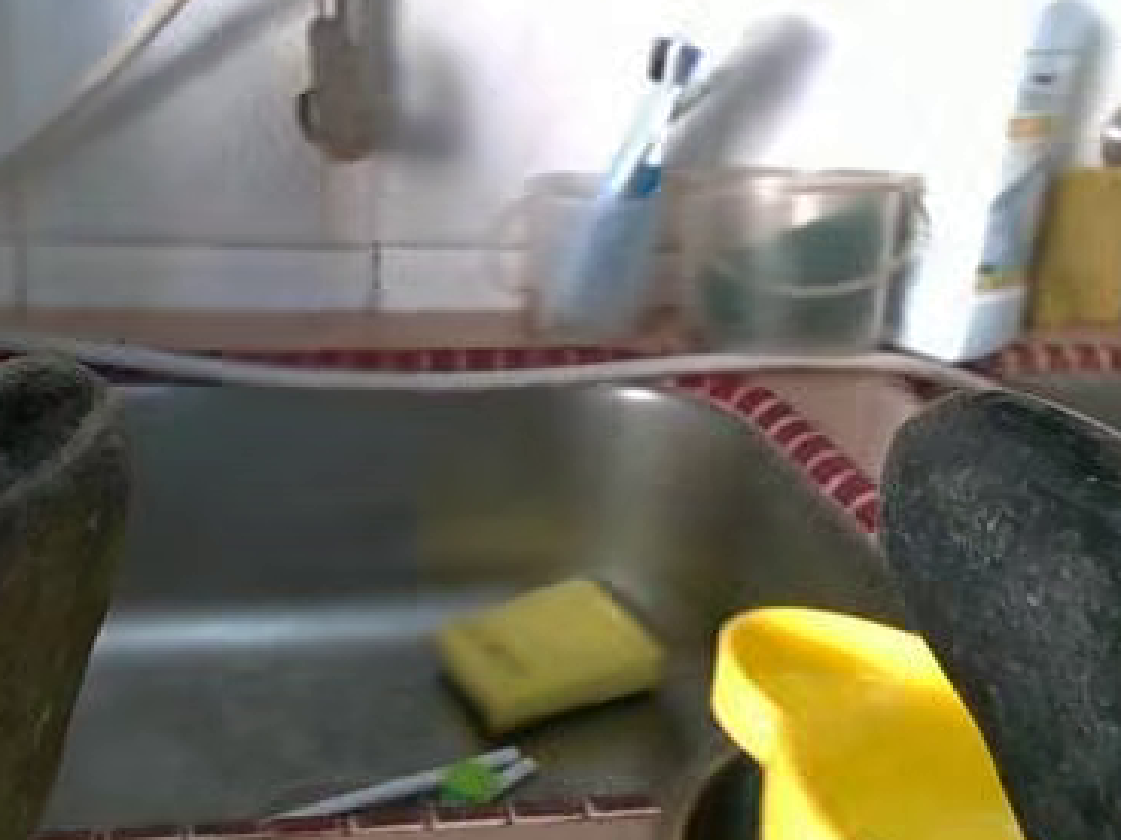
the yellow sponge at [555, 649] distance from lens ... 60.5 centimetres
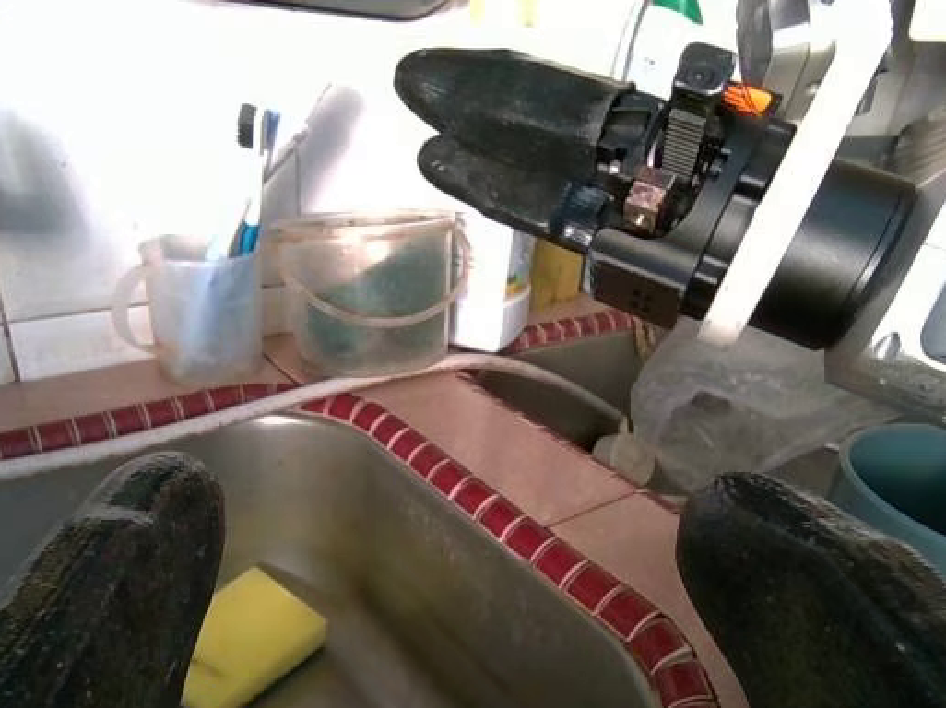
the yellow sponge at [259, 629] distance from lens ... 45.2 centimetres
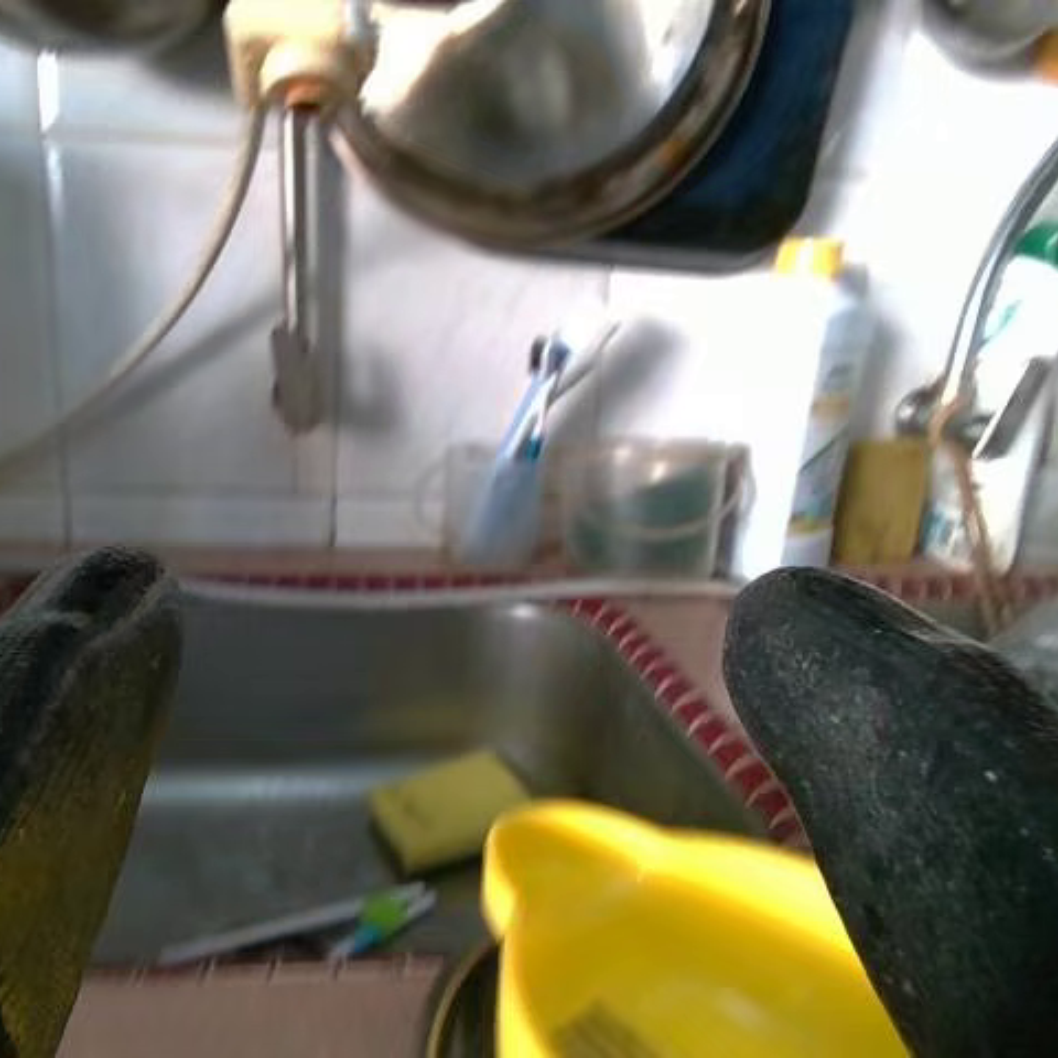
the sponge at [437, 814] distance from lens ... 56.4 centimetres
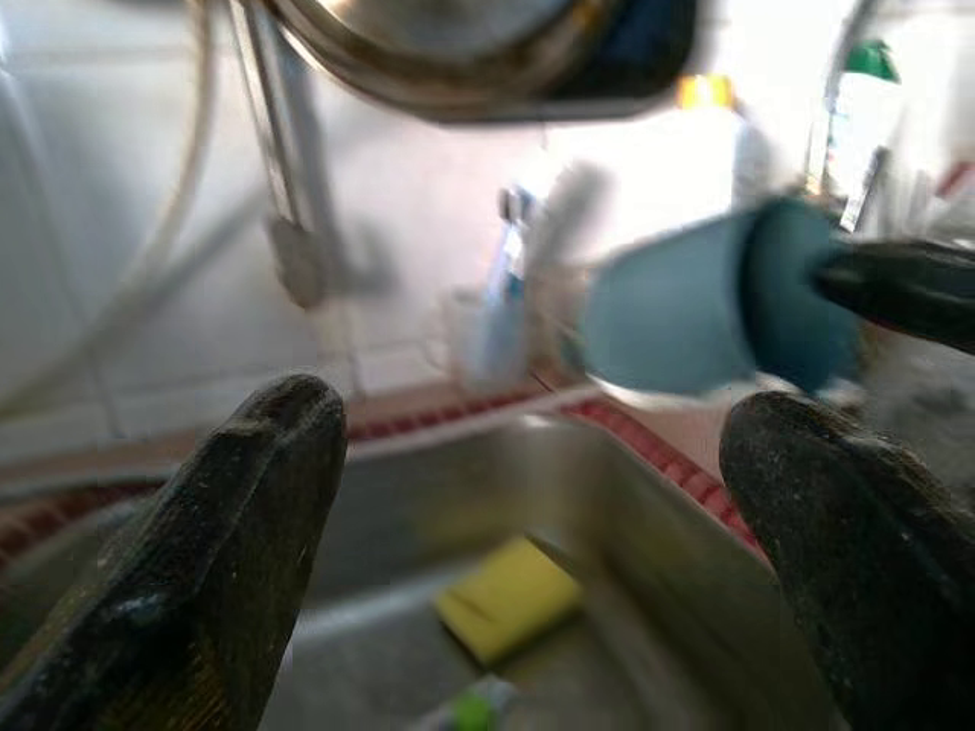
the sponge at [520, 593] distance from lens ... 47.0 centimetres
